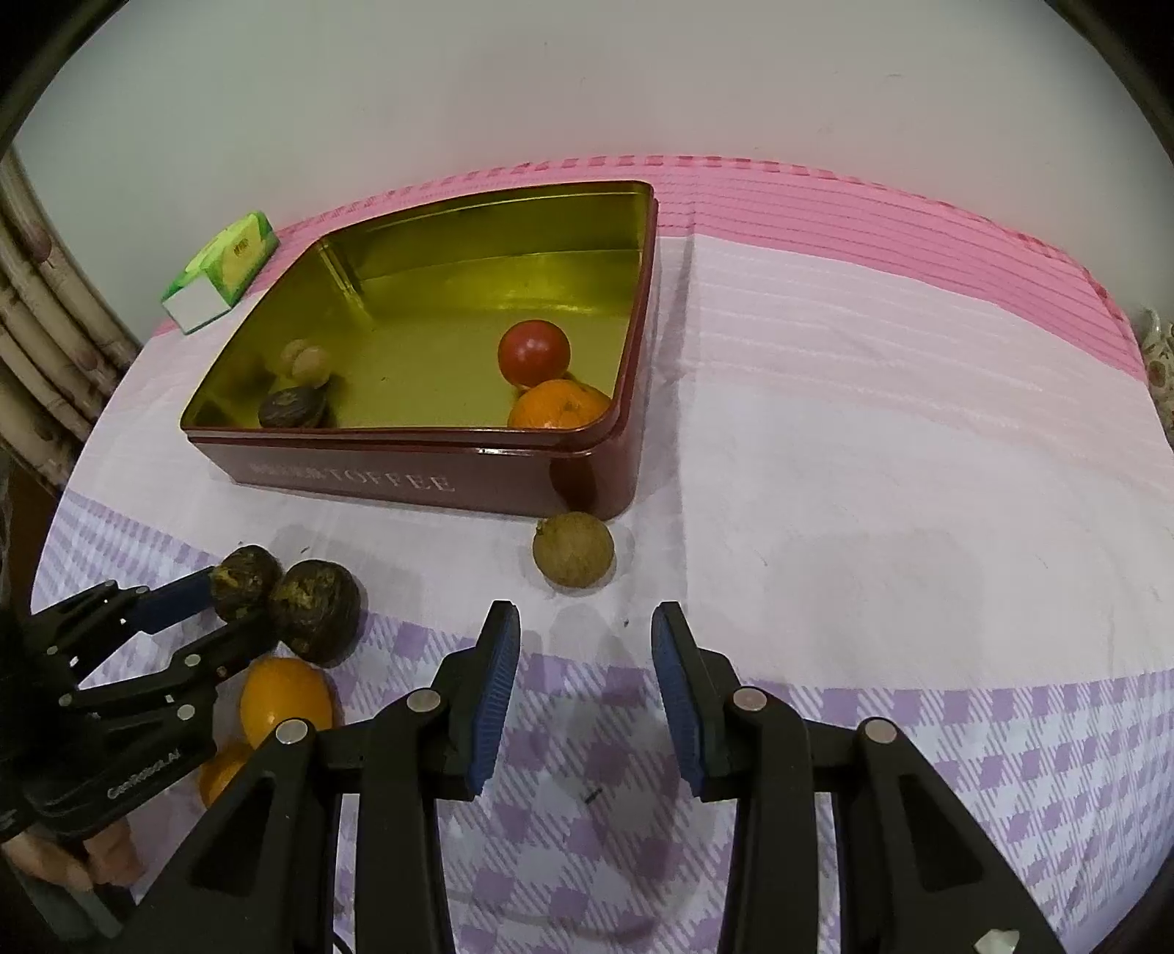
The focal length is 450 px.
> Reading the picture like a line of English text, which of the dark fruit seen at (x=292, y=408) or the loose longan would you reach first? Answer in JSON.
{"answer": "the dark fruit"}
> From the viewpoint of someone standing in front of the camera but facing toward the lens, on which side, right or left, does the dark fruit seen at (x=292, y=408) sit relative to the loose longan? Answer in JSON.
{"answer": "right"}
